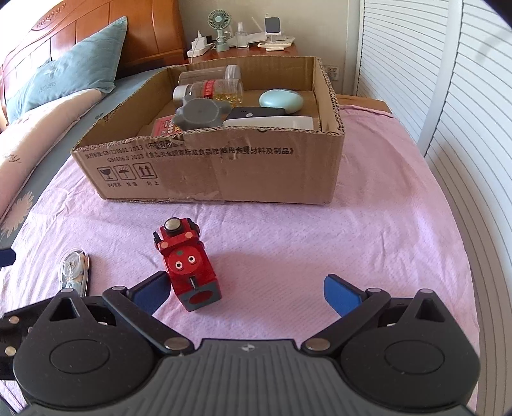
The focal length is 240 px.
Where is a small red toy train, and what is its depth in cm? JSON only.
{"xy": [194, 282], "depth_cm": 12.9}
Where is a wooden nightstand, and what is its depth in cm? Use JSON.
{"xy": [290, 51], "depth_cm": 77.9}
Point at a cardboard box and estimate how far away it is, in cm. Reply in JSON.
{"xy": [219, 164], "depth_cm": 18.1}
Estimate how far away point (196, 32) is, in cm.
89.4
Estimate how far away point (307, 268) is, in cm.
17.3
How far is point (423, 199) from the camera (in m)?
0.193
